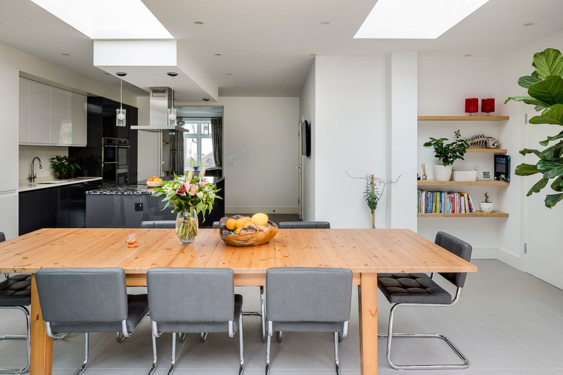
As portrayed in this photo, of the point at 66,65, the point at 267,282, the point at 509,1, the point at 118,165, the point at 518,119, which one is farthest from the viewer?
the point at 118,165

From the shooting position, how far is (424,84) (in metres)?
4.94

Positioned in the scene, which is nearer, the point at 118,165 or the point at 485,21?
the point at 485,21

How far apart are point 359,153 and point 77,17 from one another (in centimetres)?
360

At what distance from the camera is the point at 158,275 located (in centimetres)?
188

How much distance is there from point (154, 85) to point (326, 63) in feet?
8.21

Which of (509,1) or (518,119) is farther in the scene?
(518,119)

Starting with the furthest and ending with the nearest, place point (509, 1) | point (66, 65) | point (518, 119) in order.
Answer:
point (66, 65), point (518, 119), point (509, 1)

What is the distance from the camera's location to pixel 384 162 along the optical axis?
5.01m

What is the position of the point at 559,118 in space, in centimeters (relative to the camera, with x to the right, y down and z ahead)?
(181, -45, 245)

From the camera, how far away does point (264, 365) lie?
2.41 m

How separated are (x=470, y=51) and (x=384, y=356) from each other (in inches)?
155

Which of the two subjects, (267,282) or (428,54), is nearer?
(267,282)

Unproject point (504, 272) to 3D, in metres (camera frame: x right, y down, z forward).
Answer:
(2.66, 1.01, 4.46)

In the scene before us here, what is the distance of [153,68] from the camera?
4.43 metres

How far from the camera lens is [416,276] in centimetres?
275

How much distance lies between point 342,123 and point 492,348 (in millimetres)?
3133

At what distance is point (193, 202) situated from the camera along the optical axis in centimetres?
245

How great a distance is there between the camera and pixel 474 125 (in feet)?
16.3

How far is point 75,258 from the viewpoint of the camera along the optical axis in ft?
7.05

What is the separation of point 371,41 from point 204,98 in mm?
3597

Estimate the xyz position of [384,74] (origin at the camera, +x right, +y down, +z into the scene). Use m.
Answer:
(1.37, -1.50, 4.95)

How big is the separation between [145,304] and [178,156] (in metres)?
7.32
